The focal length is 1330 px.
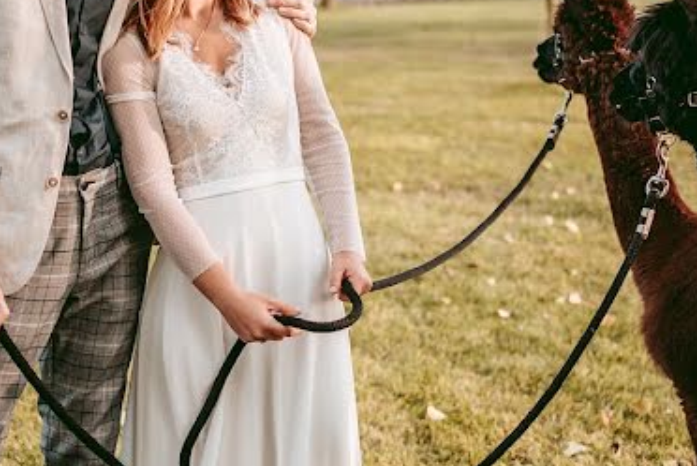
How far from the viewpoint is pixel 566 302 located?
741 centimetres

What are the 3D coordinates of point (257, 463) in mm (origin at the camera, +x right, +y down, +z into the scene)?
(-222, 569, 3334)

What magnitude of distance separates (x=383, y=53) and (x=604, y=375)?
622 inches

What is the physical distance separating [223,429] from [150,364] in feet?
0.80

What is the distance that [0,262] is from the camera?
9.92ft

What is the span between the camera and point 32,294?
313 centimetres

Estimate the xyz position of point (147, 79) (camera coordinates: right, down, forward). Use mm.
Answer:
(-469, -360, 3126)

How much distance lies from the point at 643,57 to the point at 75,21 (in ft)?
4.24

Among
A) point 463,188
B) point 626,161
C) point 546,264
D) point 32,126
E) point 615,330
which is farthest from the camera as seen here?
point 463,188

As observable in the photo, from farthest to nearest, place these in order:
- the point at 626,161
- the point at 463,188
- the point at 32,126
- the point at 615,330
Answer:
the point at 463,188 → the point at 615,330 → the point at 626,161 → the point at 32,126

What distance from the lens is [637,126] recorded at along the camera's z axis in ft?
14.2

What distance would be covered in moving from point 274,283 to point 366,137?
976 centimetres

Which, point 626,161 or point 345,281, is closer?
point 345,281

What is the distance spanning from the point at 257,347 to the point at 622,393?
10.1 ft

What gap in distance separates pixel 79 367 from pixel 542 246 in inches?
221

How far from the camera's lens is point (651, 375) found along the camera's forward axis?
245 inches

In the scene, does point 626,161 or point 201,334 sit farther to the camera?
point 626,161

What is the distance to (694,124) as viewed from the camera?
288 centimetres

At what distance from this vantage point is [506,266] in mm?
8205

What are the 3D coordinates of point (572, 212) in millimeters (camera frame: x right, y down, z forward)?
(1649, -151, 9681)

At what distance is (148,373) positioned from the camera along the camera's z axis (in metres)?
3.36

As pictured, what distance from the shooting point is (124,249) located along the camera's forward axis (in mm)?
3298

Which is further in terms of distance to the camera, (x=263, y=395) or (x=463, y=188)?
(x=463, y=188)
